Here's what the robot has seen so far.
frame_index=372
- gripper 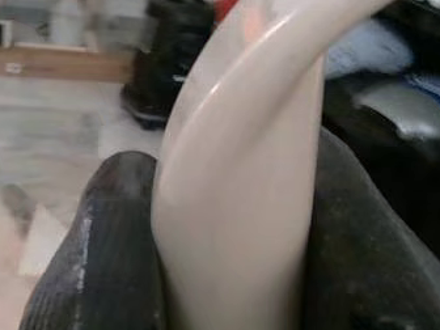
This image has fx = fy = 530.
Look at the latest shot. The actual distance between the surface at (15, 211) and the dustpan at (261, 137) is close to 50.4 inches.
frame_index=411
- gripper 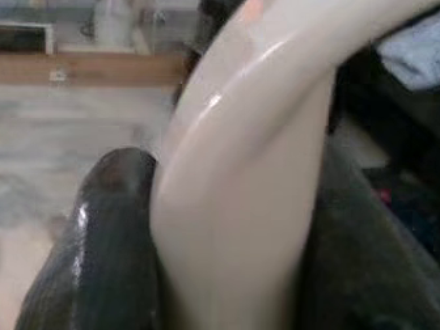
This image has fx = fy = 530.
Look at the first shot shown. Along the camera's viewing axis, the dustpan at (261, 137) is 2.3 inches out.
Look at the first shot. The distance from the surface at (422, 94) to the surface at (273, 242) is 41.2 inches.
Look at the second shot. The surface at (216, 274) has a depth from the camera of 2.5 inches.
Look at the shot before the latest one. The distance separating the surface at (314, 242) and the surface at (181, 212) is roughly 0.7 inches.
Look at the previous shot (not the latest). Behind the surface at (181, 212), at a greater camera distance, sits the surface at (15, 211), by 46.1 inches.
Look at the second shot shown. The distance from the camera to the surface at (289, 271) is 2.6 inches.
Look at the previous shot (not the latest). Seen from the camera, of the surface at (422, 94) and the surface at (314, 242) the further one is the surface at (422, 94).
